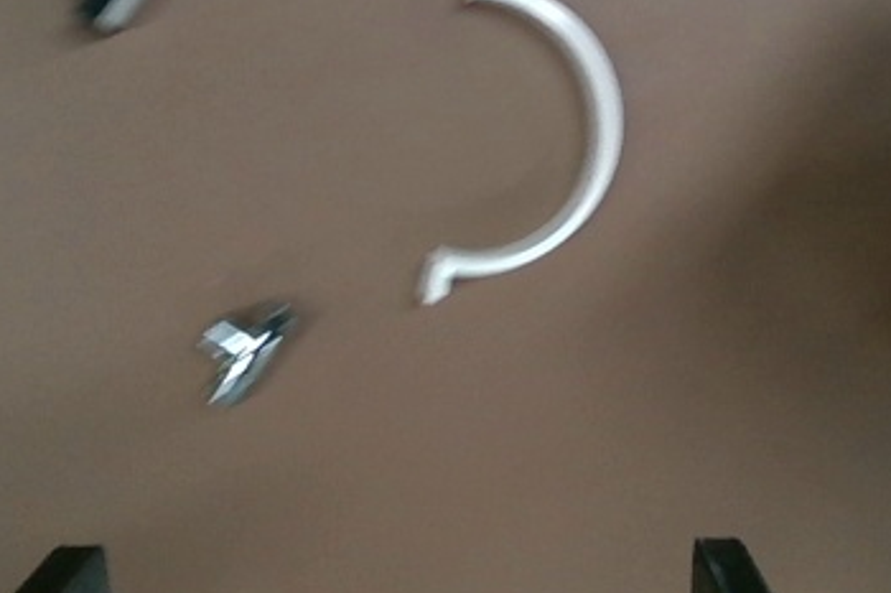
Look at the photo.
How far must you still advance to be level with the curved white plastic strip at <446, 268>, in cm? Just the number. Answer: 38.5
